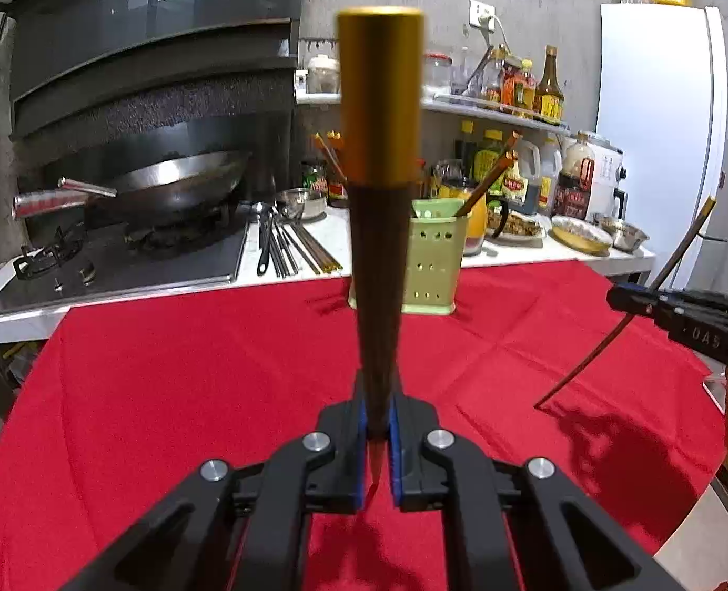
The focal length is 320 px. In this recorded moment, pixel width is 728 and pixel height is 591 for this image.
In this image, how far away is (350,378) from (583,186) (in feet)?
2.863

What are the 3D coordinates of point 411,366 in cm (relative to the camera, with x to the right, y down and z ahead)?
(4.9, 7.4, 33.0)

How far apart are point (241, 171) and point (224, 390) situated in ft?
1.426

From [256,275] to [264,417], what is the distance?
0.279 meters

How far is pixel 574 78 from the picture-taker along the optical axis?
0.776m

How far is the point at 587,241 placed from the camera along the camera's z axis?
629 millimetres

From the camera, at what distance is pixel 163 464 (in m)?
0.207

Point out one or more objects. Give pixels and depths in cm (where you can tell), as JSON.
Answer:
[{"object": "white fridge", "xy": [656, 129]}, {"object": "wok", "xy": [173, 187], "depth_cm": 43.3}, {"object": "dark chopstick", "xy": [380, 262], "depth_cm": 4.1}, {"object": "holder", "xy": [434, 255], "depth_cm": 37.3}]

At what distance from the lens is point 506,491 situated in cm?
6.1

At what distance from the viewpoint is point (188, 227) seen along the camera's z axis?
0.574 m

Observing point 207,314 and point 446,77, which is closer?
point 207,314

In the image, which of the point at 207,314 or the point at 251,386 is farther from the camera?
the point at 207,314

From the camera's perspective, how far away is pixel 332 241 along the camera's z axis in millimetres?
624

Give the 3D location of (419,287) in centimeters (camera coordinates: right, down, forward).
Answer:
(6.9, -0.9, 39.8)

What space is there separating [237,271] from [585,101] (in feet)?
4.165

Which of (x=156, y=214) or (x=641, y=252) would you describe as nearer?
(x=156, y=214)

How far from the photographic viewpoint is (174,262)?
505 millimetres

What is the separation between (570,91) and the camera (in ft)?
2.639
